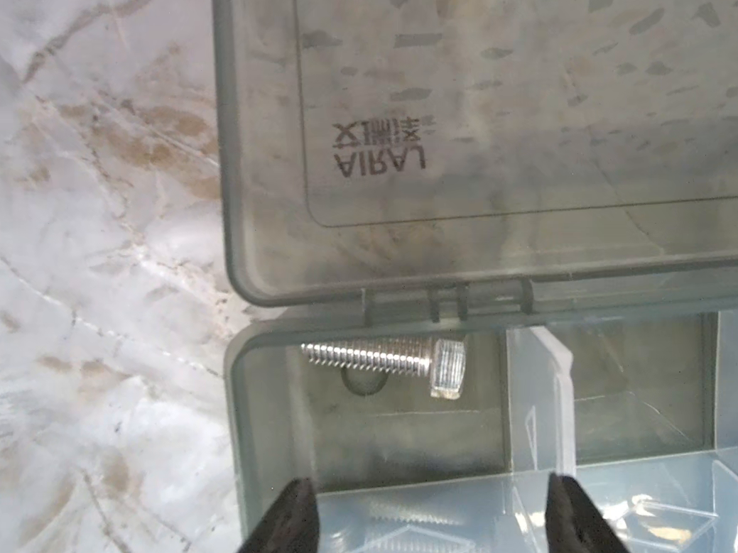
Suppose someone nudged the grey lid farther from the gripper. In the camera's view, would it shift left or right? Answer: Right
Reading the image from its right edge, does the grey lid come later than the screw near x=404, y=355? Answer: No
